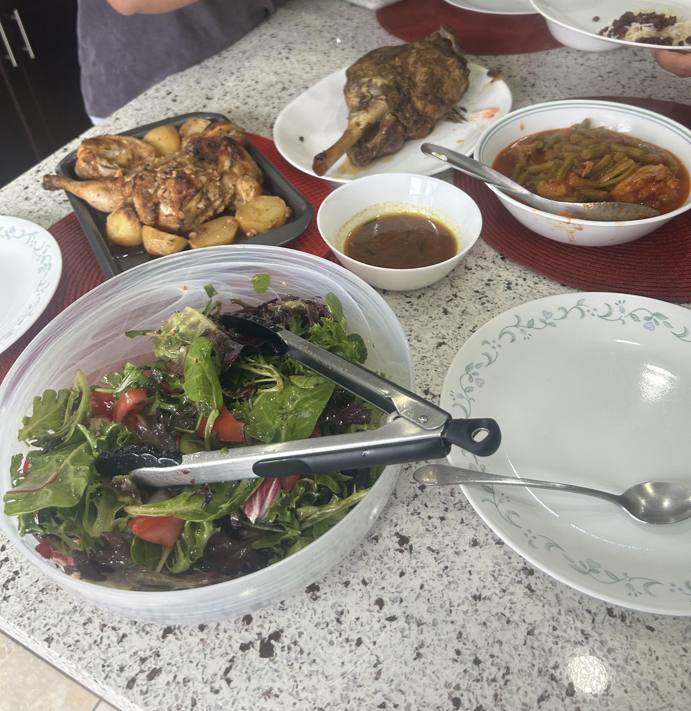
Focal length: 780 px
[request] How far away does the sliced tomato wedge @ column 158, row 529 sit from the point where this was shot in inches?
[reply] About 20.9 inches
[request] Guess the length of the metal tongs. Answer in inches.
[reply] About 9.1 inches
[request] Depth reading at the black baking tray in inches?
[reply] About 30.3 inches
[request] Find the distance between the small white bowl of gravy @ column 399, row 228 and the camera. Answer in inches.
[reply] About 29.5 inches
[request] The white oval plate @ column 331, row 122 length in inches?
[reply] About 11.0 inches
